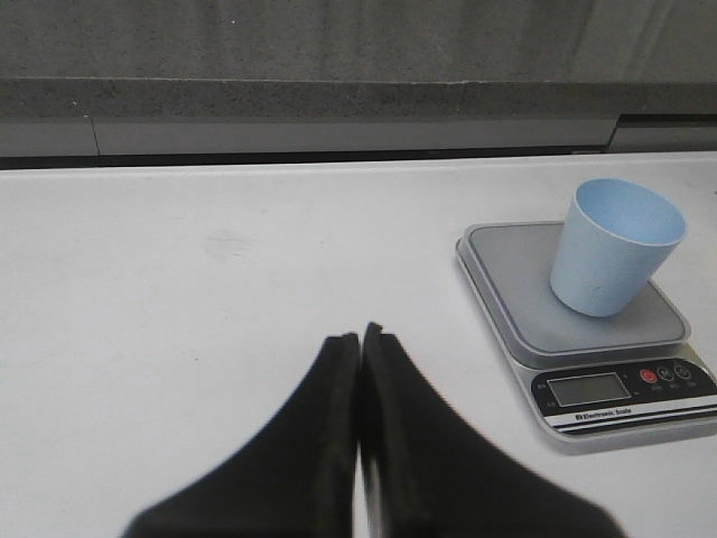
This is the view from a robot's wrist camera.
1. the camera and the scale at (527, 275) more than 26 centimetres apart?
Yes.
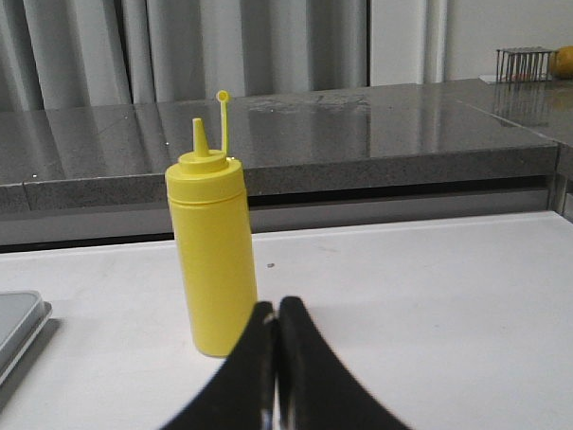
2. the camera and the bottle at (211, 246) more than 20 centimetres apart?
Yes.
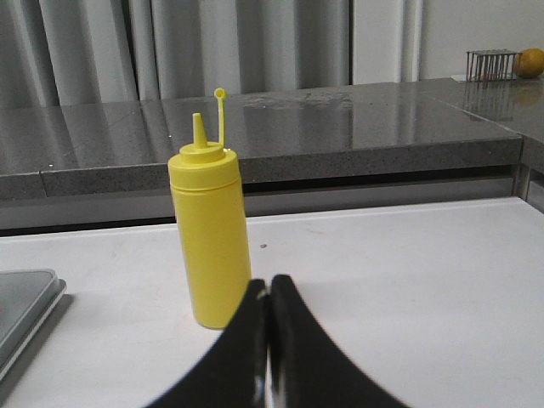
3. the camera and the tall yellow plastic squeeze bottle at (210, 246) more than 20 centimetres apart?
Yes.
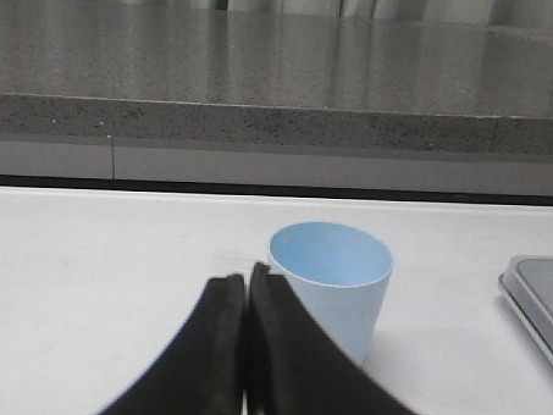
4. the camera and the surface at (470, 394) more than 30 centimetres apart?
Yes.
